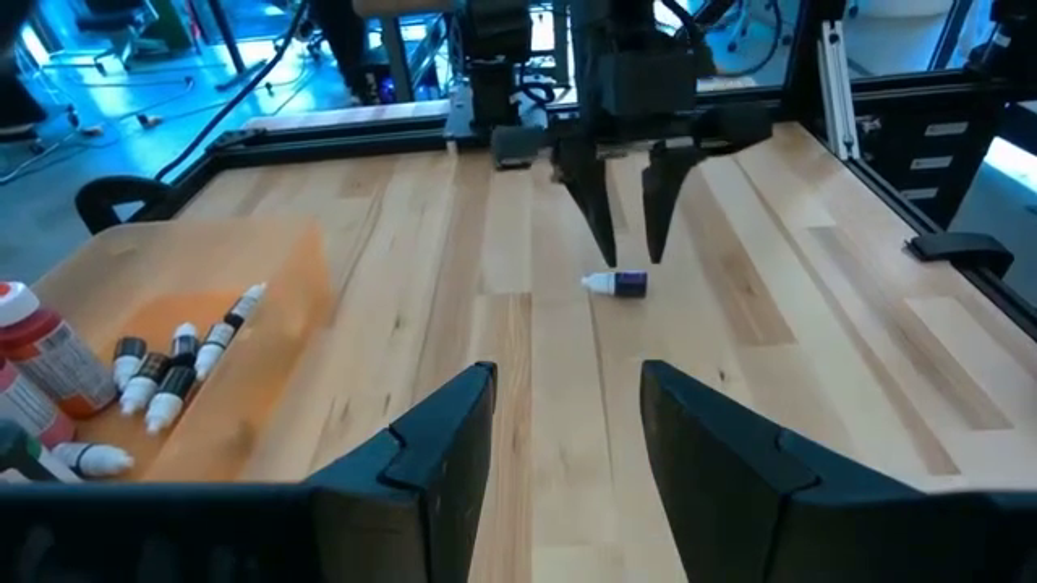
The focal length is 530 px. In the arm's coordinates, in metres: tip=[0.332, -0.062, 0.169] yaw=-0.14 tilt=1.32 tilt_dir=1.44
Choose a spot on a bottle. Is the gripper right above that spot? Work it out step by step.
Bottle: pixel (44, 347)
Where the gripper would land: below the image
Gap right in the image ~ -0.308 m
Gap up in the image ~ 0.164 m
Image right, in the arm's axes = (cos(yaw), sin(yaw)) = (cos(-0.14), sin(-0.14)) = (0.990, -0.140)
Image up, in the arm's axes = (-sin(yaw), cos(yaw)) = (0.140, 0.990)
Move = gap right * image right + gap up * image up = -0.308 * (0.990, -0.140) + 0.164 * (0.140, 0.990) = (-0.282, 0.205) m
Target = tip + move = (0.332, -0.062) + (-0.282, 0.205) = (0.050, 0.143) m
Distance to move = sqrt((-0.282)**2 + 0.205**2) = 0.349 m
Lined up (within 0.02 m)? 0.349 >= 0.02, so no
